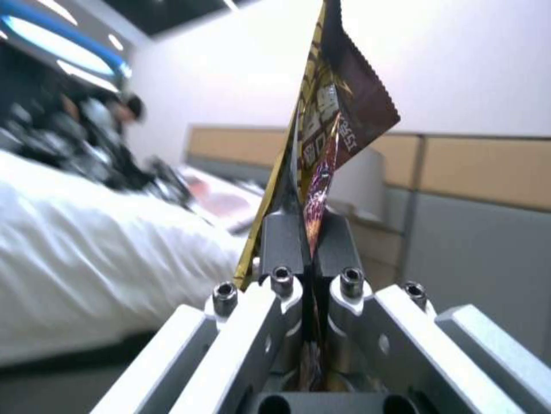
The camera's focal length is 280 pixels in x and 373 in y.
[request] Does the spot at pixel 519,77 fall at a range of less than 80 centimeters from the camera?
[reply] No.
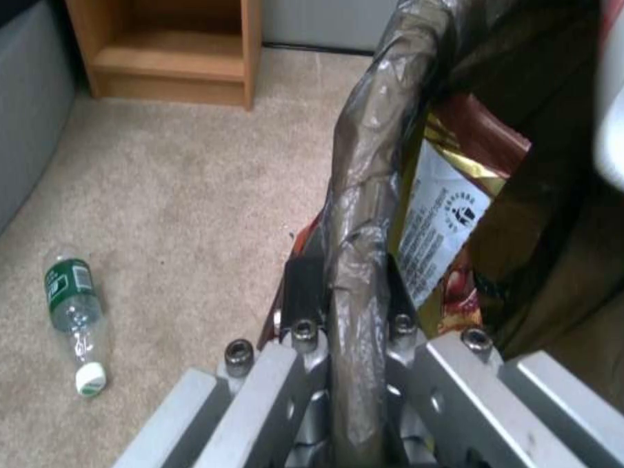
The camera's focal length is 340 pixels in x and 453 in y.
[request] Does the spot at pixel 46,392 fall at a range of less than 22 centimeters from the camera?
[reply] No.
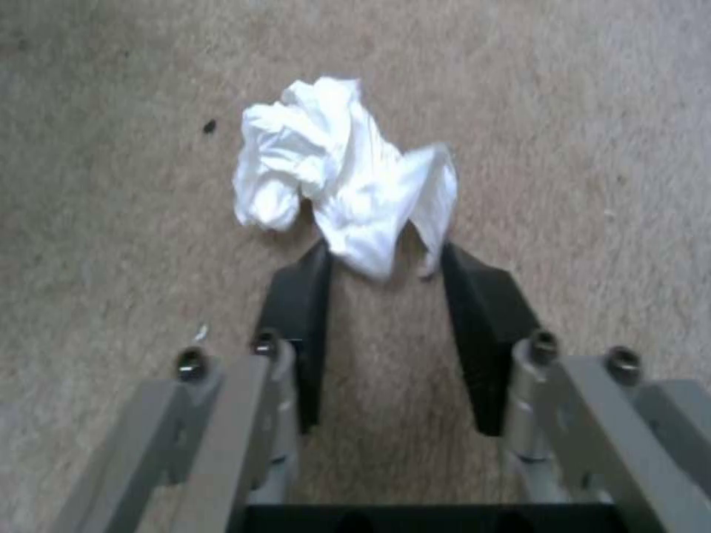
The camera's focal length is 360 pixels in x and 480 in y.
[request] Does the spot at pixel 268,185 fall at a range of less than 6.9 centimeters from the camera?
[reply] No.
